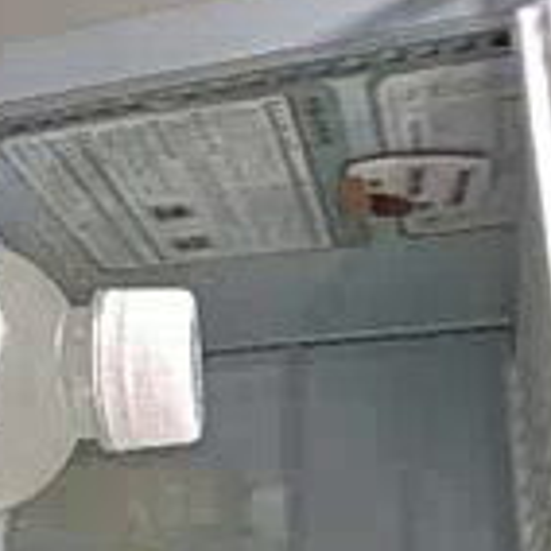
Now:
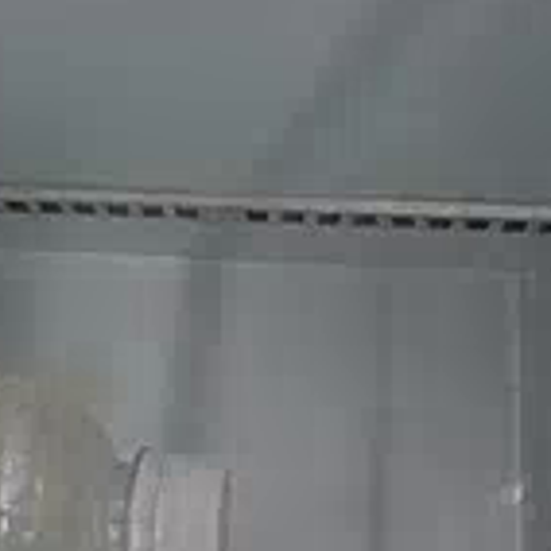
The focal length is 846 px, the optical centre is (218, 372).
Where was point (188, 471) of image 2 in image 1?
[272, 484]
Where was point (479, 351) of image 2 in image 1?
[456, 401]
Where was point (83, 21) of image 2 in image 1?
[209, 282]
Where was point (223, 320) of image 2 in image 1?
[307, 401]
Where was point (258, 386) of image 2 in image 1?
[330, 436]
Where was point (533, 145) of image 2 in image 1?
[447, 297]
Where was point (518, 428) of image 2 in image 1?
[481, 443]
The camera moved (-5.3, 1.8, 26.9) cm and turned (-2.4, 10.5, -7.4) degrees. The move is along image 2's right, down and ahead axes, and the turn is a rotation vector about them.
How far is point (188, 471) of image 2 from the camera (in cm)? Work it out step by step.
Same point in image 1: (272, 484)
Lens distortion: small
Corrected for the turn = (272, 484) rotated by (2.4, -10.5, 7.4) degrees = (104, 445)
Parallax in x = 104 - 188 = -84 px
Pixels from centre = 104 - 218 = -114 px
Depth = (focal length * move right - pixels from centre * move ahead) / parallax = (846 * (-5.3) - (-114) * 26.9) / (-84) = (-4483.8 - (-3066.6)) / (-84) = -1417.2 / (-84) = 16.9 cm
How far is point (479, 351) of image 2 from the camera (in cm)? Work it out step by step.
Same point in image 1: (456, 401)
Lens distortion: small
Corrected for the turn = (456, 401) rotated by (2.4, -10.5, 7.4) degrees = (292, 385)
Parallax in x = 292 - 479 = -187 px
Pixels from centre = 292 - 218 = 74 px
Depth = (focal length * move right - pixels from centre * move ahead) / parallax = (846 * (-5.3) - 74 * 26.9) / (-187) = (-4483.8 - 1990.6) / (-187) = -6474.4 / (-187) = 34.6 cm
